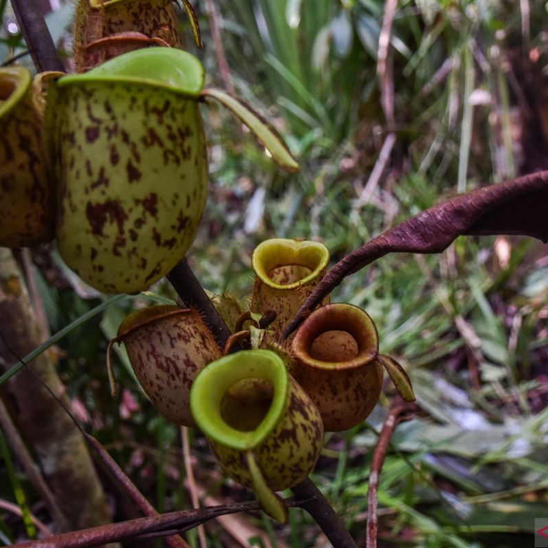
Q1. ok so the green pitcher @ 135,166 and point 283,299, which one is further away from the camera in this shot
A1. point 283,299

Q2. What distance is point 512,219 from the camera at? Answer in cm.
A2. 23.6 centimetres

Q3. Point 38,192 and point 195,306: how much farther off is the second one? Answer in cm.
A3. 5.1 centimetres

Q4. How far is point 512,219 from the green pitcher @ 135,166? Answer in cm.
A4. 14.3 centimetres

